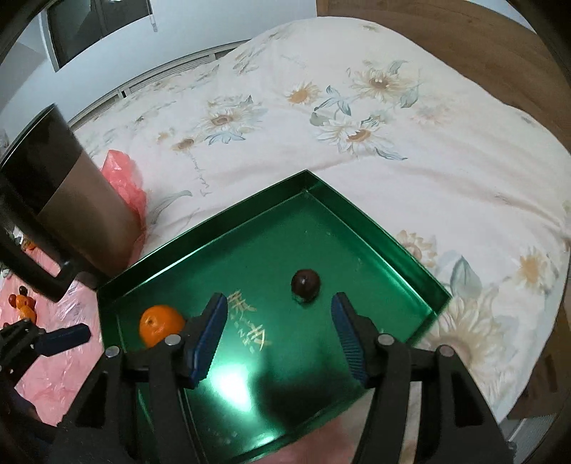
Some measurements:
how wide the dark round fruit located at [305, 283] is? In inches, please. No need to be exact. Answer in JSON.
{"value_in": 1}

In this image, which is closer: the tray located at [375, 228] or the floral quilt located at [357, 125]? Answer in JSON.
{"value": "tray"}

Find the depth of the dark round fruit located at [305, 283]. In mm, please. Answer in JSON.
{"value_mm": 182}

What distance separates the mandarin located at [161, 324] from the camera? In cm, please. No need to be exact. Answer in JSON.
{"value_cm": 16}

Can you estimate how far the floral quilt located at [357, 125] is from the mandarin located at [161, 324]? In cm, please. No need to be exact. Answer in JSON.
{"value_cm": 42}

